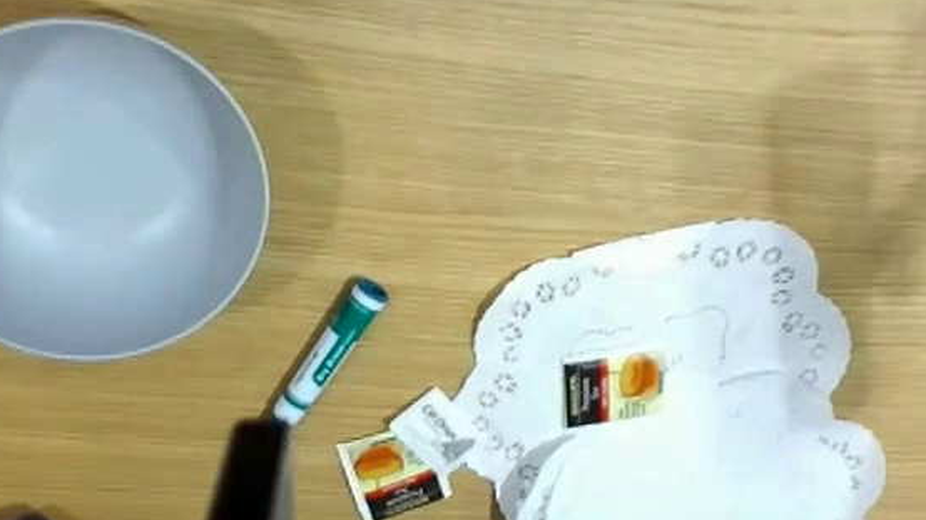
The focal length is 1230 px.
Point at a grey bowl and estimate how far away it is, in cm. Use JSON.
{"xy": [77, 168], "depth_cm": 61.6}
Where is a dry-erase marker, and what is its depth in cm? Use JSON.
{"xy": [358, 310], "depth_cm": 66.9}
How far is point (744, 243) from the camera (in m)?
0.698
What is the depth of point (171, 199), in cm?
62.8
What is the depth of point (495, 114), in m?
0.636
